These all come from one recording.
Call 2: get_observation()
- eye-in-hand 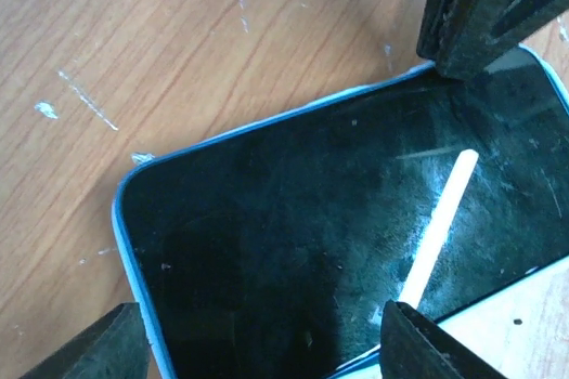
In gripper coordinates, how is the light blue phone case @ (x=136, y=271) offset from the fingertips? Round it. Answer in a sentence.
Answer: Move the gripper 3 centimeters to the left, 0 centimeters up and 2 centimeters forward.
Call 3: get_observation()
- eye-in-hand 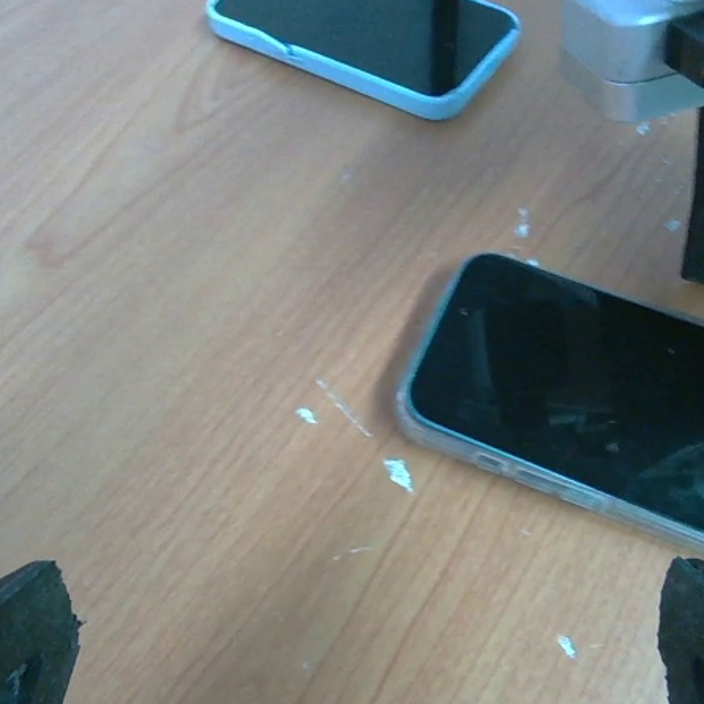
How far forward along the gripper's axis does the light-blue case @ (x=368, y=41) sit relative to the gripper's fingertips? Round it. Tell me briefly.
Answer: About 26 centimeters along the axis.
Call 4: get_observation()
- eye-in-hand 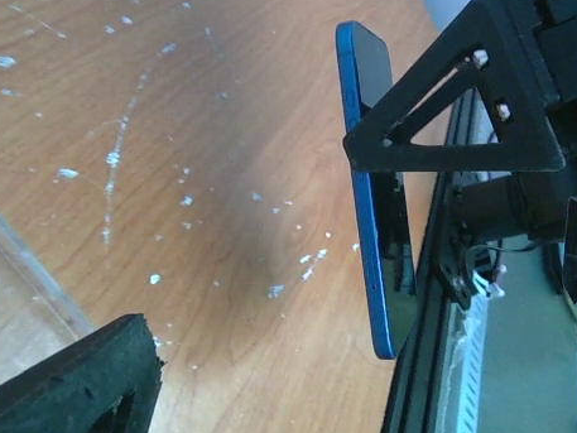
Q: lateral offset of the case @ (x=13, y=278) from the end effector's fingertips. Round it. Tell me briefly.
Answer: 12 centimeters to the left.
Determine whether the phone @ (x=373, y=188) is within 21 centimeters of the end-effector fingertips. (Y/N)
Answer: Y
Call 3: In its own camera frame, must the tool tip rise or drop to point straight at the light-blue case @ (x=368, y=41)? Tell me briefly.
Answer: Direction: up.
